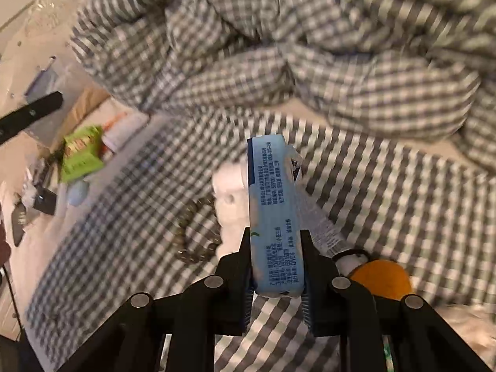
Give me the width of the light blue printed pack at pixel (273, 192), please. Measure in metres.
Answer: 0.020
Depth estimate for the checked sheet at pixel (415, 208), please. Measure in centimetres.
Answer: 22.6
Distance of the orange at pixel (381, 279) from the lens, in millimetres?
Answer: 163
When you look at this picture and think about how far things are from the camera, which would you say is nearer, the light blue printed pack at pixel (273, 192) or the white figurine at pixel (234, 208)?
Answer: light blue printed pack
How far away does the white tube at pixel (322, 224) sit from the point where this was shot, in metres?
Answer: 0.236
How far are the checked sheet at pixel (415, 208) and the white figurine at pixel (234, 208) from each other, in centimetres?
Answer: 18.8
